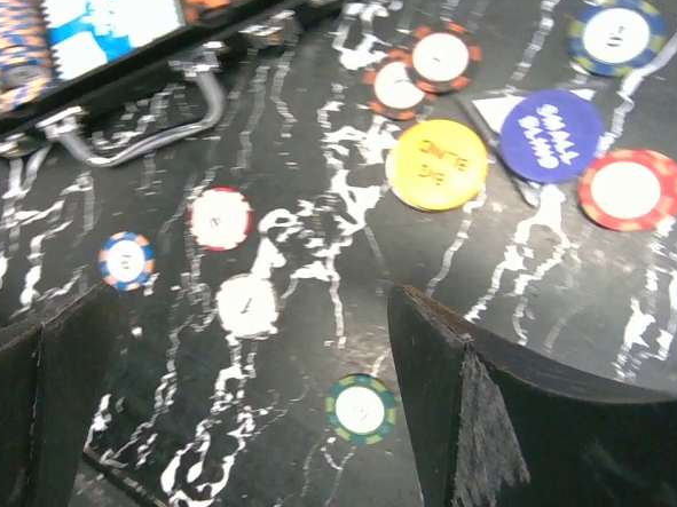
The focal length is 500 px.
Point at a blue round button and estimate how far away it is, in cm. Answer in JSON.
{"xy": [552, 124], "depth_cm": 24.9}
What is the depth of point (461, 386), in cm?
9.2
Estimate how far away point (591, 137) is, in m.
0.243
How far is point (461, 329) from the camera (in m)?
0.104
